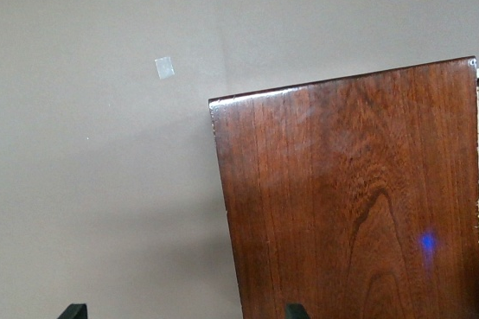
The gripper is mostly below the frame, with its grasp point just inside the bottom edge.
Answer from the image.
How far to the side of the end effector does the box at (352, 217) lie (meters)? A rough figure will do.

The lateral move that lines the hand up with the box at (352, 217) is 0.16 meters right.

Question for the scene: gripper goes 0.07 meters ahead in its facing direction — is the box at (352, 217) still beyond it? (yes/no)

Yes.

